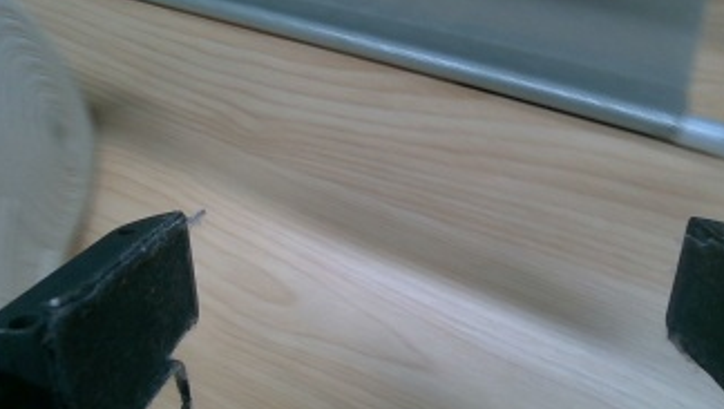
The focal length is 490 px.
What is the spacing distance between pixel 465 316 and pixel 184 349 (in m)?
0.089

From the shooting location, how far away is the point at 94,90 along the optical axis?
0.232m

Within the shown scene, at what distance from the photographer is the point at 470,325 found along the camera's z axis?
149 millimetres

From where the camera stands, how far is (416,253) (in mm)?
166

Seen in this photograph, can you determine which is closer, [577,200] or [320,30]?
[577,200]

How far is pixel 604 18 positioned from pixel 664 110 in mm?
69

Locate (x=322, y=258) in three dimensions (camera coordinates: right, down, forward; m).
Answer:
(-0.013, 0.019, 0.168)

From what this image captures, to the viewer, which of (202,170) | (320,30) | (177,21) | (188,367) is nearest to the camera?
(188,367)

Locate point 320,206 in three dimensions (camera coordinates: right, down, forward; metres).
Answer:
(-0.015, 0.001, 0.181)

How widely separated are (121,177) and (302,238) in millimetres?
82

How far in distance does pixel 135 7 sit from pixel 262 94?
4.24 inches

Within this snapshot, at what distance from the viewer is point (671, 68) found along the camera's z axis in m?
0.204

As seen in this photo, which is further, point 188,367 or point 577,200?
point 577,200

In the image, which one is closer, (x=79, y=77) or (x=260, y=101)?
(x=260, y=101)

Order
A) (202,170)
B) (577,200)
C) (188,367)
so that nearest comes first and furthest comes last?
(188,367) → (577,200) → (202,170)

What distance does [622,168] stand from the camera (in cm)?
17.7

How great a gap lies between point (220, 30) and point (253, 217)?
120 millimetres

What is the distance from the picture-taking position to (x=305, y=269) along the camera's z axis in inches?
6.56

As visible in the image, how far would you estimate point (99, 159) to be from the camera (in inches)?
8.11

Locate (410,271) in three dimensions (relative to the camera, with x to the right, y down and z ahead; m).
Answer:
(0.016, 0.022, 0.162)

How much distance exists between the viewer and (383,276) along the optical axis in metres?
0.162

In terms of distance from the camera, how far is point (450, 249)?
166mm

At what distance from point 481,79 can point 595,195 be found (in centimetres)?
6.8
